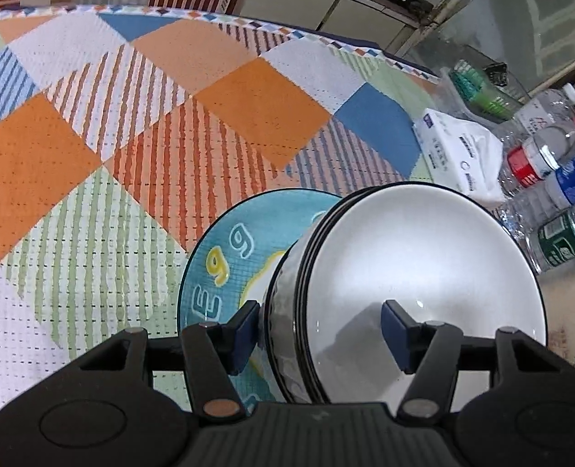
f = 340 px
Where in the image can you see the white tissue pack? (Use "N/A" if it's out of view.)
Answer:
(455, 155)
